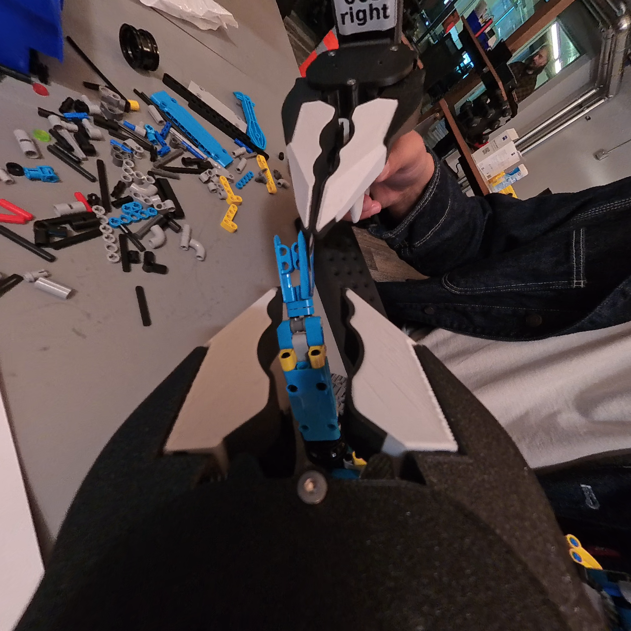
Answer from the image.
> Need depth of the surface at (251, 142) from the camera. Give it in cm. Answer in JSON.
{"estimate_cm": 34.3}
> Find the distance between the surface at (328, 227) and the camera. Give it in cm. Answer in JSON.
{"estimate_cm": 14.5}
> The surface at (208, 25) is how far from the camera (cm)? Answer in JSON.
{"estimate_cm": 37.3}
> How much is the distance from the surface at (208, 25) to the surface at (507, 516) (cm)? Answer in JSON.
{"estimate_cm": 58.2}
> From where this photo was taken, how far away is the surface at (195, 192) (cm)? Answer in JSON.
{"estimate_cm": 26.8}
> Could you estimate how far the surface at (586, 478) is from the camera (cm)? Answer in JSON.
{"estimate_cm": 26.8}
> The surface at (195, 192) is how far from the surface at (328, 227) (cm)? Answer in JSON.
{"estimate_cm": 19.4}
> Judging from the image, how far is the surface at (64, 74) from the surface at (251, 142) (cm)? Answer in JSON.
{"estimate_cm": 17.7}
